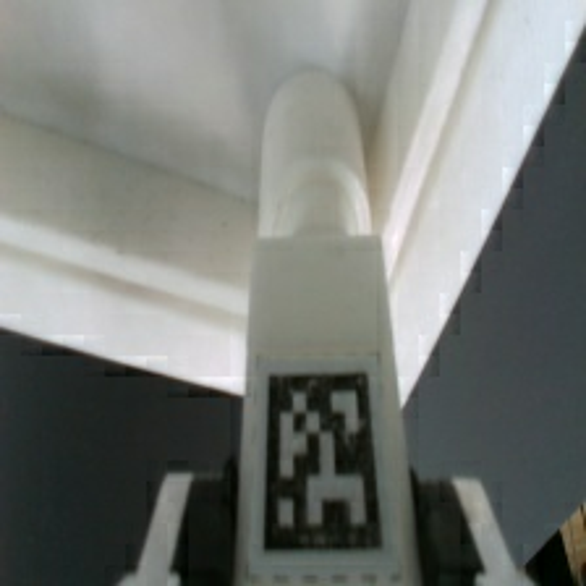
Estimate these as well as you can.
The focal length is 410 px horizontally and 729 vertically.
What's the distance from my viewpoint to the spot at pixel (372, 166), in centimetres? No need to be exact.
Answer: Depth: 13 centimetres.
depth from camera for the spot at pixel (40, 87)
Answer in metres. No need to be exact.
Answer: 0.13 metres, roughly.
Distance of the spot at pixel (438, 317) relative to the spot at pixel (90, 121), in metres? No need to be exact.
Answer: My estimate is 0.12 metres.
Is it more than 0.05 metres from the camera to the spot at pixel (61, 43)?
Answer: Yes.
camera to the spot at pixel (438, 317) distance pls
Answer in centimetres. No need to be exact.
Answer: Looks like 13 centimetres.
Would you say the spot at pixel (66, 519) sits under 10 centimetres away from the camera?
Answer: No.
